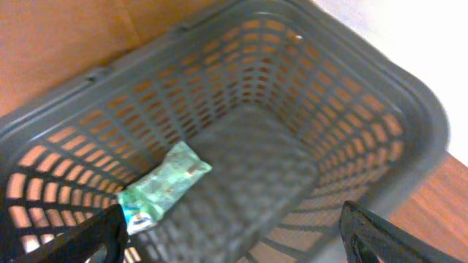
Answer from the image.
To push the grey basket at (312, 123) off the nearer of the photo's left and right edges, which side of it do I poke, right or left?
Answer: left
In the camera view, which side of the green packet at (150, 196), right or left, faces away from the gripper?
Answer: left
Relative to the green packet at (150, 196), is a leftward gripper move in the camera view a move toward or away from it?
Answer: toward
